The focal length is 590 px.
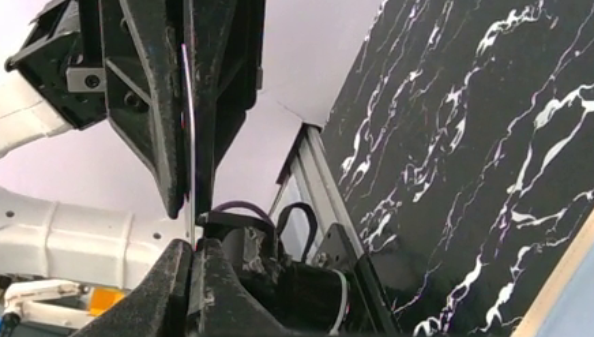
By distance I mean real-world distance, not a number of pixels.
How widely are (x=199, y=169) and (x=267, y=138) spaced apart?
2.082ft

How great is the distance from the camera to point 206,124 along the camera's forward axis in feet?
0.570

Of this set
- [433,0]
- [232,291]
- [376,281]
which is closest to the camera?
[232,291]

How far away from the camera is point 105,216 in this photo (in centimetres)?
47.5

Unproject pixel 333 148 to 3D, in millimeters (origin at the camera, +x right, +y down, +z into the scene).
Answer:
(39, -24, 699)

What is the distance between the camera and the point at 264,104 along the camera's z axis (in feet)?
2.557

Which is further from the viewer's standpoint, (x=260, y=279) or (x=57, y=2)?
(x=260, y=279)

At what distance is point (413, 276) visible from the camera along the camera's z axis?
457mm

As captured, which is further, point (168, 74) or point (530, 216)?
point (530, 216)

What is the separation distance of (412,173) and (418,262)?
3.29 inches

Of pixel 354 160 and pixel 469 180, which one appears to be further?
pixel 354 160

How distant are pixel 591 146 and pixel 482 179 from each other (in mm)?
89

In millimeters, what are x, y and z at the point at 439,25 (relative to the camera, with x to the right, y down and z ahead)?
(124, -127, 546)

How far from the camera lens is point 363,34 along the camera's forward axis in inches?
29.70

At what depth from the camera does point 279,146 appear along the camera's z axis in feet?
2.666

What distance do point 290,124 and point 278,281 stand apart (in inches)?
13.61

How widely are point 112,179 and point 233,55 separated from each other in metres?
0.605

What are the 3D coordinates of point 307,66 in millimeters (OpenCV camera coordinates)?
(10, -130, 763)

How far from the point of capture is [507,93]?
0.421 metres

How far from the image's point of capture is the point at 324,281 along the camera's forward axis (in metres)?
0.514

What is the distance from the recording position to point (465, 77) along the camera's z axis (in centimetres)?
47.7

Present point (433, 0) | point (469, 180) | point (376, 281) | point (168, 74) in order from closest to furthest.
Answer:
point (168, 74), point (469, 180), point (376, 281), point (433, 0)

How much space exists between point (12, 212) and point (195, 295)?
0.410m
